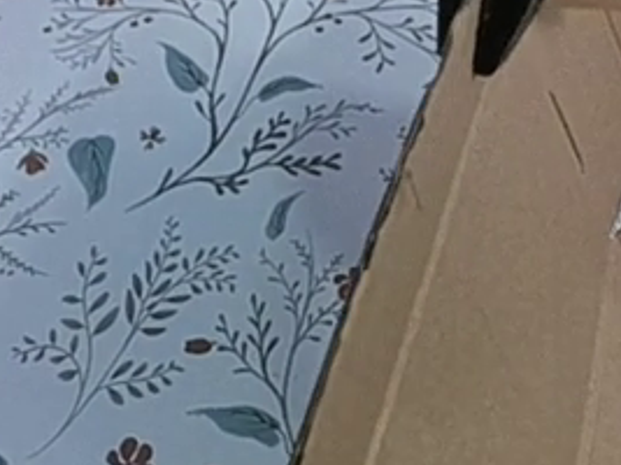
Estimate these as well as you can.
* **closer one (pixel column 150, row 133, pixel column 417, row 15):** pixel column 150, row 133
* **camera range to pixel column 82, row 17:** 35.0 centimetres
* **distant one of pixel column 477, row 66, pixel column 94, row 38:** pixel column 94, row 38
